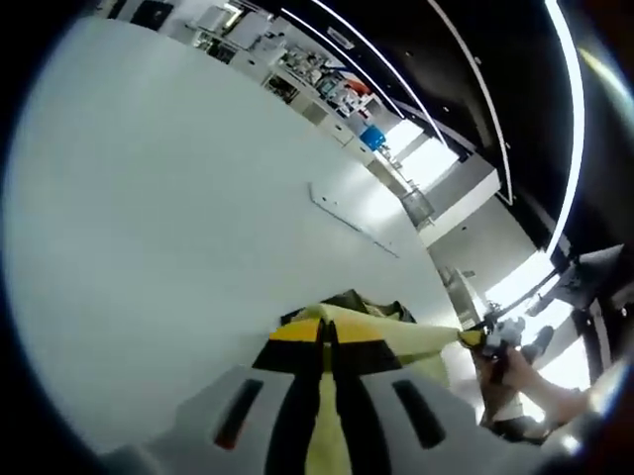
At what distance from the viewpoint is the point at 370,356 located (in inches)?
2.76

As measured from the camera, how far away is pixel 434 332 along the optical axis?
24.9 cm

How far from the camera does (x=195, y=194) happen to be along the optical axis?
17.7 cm

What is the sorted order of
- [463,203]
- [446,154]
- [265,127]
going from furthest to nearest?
[446,154] > [463,203] > [265,127]

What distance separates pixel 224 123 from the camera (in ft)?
0.977

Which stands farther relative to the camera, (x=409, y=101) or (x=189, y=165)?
(x=409, y=101)

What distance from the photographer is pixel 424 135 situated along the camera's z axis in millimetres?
5648

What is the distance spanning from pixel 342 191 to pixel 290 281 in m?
0.335

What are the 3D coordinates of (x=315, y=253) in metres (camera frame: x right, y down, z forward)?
(-0.012, 0.028, 0.267)

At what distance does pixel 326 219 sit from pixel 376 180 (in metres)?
0.760

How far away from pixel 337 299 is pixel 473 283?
506.6cm

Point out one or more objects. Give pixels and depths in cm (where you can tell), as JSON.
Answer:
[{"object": "pale yellow garment", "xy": [391, 334]}, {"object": "white table", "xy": [158, 198], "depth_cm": 14.1}, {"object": "blue bin", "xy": [372, 138], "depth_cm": 245.0}]

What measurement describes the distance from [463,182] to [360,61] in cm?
478.5

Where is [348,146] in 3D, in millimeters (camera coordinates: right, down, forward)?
(267, -984, 2276)

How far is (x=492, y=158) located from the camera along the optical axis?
3246 millimetres

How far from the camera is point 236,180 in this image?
23.7cm

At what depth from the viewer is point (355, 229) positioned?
0.411m

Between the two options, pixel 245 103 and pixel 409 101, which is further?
pixel 409 101
